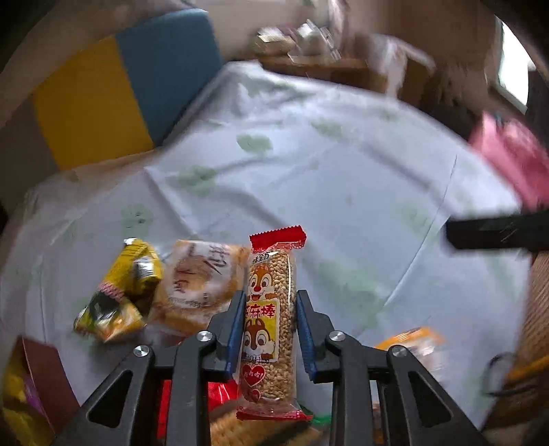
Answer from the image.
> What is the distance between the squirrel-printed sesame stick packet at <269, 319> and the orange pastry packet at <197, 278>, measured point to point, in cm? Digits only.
6
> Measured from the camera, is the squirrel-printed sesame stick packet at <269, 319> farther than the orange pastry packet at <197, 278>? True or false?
False.
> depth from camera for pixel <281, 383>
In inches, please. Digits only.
3
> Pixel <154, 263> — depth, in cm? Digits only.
15
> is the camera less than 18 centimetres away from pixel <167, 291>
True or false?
True.
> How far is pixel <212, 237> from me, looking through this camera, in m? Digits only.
0.19
